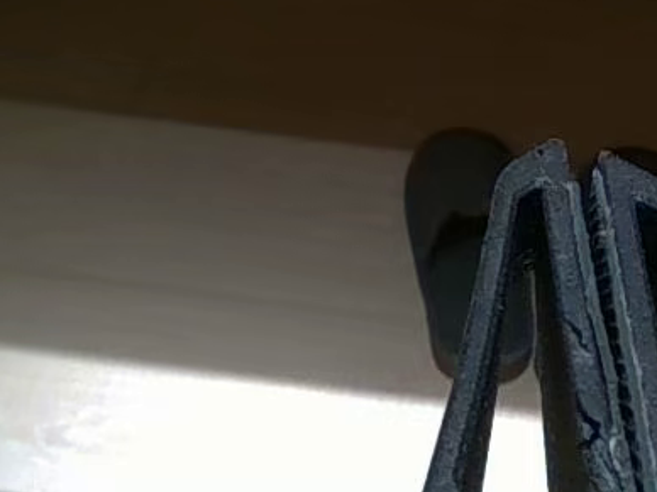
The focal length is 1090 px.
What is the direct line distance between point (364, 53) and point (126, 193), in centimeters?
27.8 centimeters
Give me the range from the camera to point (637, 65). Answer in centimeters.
107.4 centimeters
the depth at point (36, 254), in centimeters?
94.8 centimeters
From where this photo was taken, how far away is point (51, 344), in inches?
35.0 inches
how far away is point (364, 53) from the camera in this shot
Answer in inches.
43.1 inches
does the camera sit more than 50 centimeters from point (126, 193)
yes
